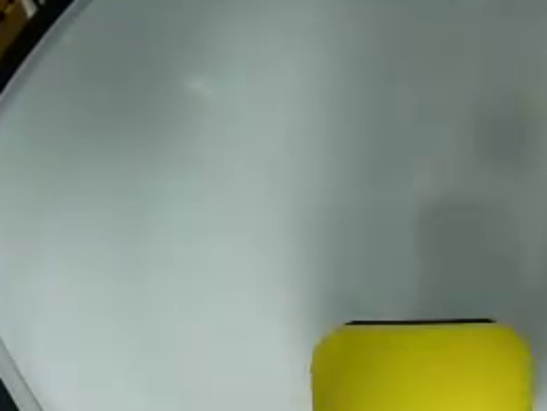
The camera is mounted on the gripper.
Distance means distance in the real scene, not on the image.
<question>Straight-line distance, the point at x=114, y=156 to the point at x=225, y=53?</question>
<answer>63 mm.</answer>
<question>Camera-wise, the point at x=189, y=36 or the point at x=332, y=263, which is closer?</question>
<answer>The point at x=332, y=263.</answer>
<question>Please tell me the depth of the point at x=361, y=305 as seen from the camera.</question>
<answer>146 mm.</answer>
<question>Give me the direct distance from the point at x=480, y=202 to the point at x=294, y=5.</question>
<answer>111 mm.</answer>
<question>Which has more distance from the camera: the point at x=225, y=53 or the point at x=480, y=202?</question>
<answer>The point at x=225, y=53.</answer>
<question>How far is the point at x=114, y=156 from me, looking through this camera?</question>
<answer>188 mm.</answer>
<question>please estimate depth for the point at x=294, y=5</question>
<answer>174 mm.</answer>
